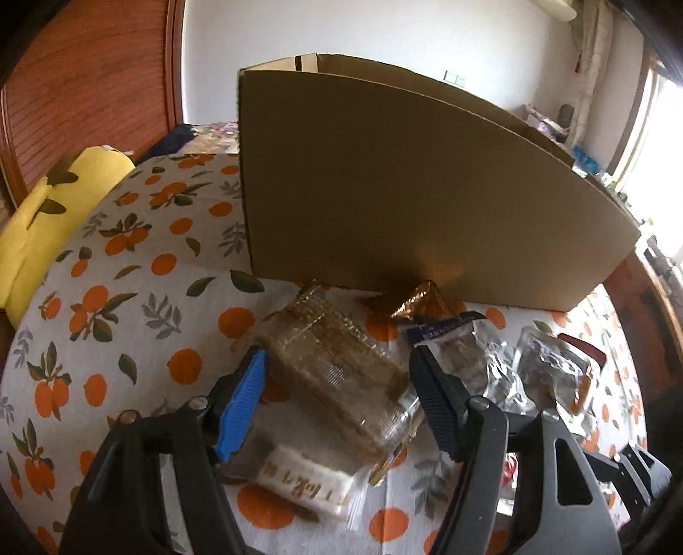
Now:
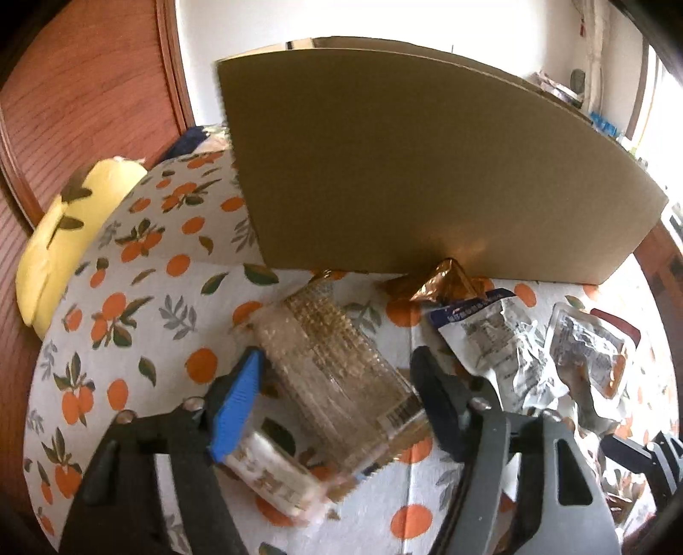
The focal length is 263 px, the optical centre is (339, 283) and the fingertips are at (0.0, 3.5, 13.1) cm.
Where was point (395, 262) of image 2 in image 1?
[376, 281]
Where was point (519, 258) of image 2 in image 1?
[493, 284]
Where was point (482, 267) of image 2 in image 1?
[456, 291]
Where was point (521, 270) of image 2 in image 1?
[493, 295]
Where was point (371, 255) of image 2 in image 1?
[354, 272]
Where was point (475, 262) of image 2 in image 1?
[451, 286]
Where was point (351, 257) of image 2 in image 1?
[336, 272]
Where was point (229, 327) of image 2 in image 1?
[214, 330]
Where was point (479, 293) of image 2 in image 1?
[454, 314]
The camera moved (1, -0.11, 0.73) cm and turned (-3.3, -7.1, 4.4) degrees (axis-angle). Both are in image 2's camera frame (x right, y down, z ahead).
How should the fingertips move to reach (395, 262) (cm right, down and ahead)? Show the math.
Match in image 1: (376, 281)
Lens distortion: small
Without the rotation = (376, 281) rotated by (3.3, 7.1, -4.4) degrees = (409, 261)
Shift in x = 409 − 395 = 14 px
Pixels from centre = 409 − 339 = 70 px
Depth = (focal length × move right − pixels from centre × move ahead) / shift = (263 × 1 − 70 × 0.73) / 14 = (263 − 51.1) / 14 = 211.9 / 14 = 15.1 cm
Right of the camera = (x − centre x) × depth / focal length = (395 − 339) × 15.1 / 263 = 3.2 cm
Down from the camera = (y − centre y) × depth / focal length = (262 − 283) × 15.1 / 263 = -1.2 cm
From the fingertips = (right, down, depth) − fingertips = (3.2, -1.2, 15.1) − (0.0, 3.5, 13.1) = (3.2, -4.7, 2.0) cm
Between the fingers? no
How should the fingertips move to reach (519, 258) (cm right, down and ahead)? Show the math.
Match in image 1: (493, 284)
Lens distortion: too large to triangulate
Depth by eye ≈ 13.9 cm
Right of the camera ≈ 11.5 cm
Down from the camera ≈ -1.6 cm
From the fingertips = (right, down, depth) − fingertips = (11.5, -1.6, 13.9) − (0.0, 3.5, 13.1) = (11.5, -5.1, 0.8) cm
Between the fingers? no
